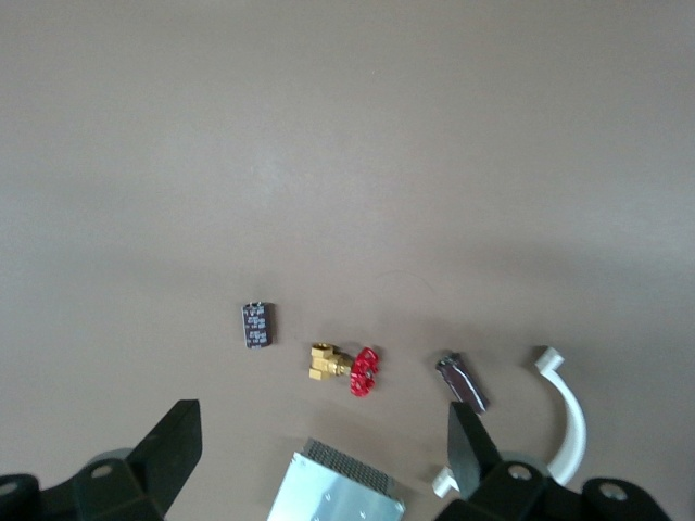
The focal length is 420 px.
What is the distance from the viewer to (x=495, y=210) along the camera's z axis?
42.9cm

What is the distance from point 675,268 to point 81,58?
26.76 inches

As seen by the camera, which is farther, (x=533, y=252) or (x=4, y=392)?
(x=4, y=392)

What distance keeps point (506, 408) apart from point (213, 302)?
1.144 feet

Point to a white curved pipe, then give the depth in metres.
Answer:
(578,428), 0.417 metres

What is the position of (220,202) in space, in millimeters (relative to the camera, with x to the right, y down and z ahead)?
(-147, -71, 476)

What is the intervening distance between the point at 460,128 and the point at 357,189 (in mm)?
122

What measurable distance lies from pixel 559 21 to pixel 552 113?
8.6 centimetres

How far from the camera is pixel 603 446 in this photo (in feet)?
1.436

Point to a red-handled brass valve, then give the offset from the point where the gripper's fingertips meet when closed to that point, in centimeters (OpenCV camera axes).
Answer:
(345, 366), offset (0.5, 4.5, 28.3)

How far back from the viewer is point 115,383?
1.723 feet

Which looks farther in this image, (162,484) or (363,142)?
(363,142)

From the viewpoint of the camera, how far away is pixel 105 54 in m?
0.479

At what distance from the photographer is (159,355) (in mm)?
511

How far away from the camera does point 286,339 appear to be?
48.2 cm

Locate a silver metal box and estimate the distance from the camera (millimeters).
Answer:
(337, 494), 452 millimeters

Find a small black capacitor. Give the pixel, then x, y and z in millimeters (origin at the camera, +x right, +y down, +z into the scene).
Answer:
[256, 325], at (-103, 66, 461)

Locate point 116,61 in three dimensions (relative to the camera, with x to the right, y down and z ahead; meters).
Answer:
(-0.268, -0.233, 0.477)

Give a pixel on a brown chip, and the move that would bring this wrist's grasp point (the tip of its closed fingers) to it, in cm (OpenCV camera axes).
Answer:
[462,379], offset (12.4, 5.5, 26.7)

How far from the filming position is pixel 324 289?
1.536ft

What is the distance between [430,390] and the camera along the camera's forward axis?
461 mm

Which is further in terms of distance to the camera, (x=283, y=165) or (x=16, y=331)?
(x=16, y=331)
